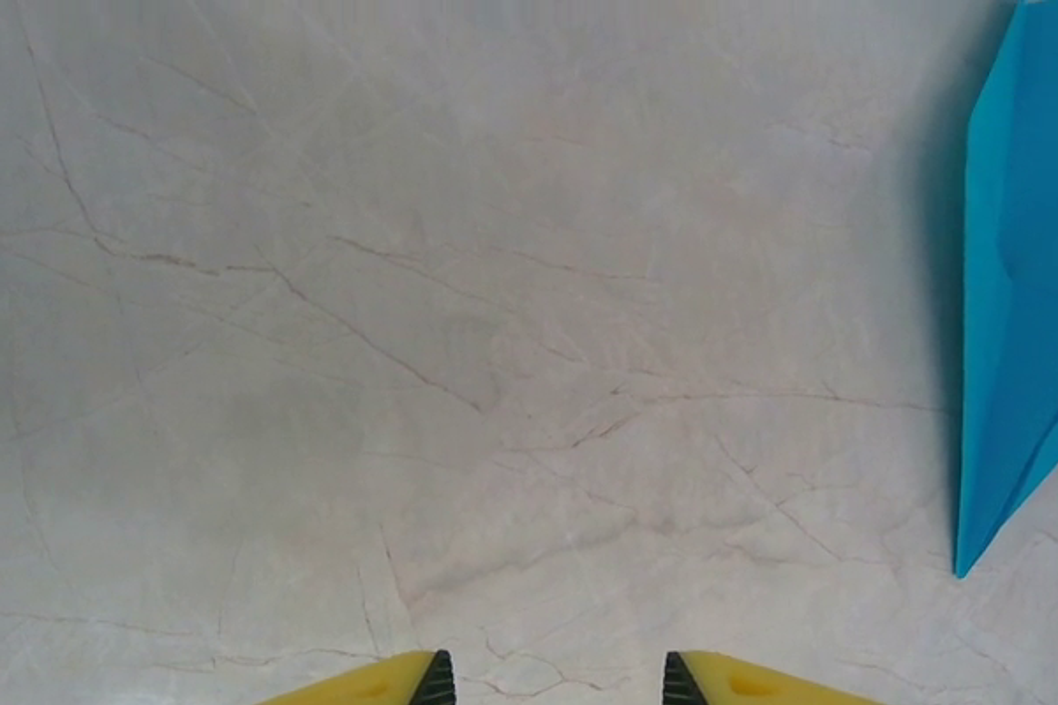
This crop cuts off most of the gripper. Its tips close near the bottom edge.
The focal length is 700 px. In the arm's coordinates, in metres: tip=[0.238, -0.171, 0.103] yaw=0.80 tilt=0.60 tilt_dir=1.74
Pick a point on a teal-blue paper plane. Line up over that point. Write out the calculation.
Teal-blue paper plane: pixel (1046, 159)
Where the gripper would land: (424, 573)
Gap right in the image ≈ 0.198 m
Gap up in the image ≈ 0.123 m
Image right, in the arm's axes = (cos(yaw), sin(yaw)) = (cos(0.80), sin(0.80)) = (0.697, 0.717)
Image up, in the arm's axes = (-sin(yaw), cos(yaw)) = (-0.717, 0.697)
Move = gap right × image right + gap up × image up = 0.198 × (0.697, 0.717) + 0.123 × (-0.717, 0.697) = (0.050, 0.228) m
Goal = tip + move = (0.238, -0.171) + (0.050, 0.228) = (0.288, 0.057) m
Distance to move = √(0.050² + 0.228²) = 0.233 m
Lined up before the move (within 0.02 m)? 0.233 ≥ 0.02, so no
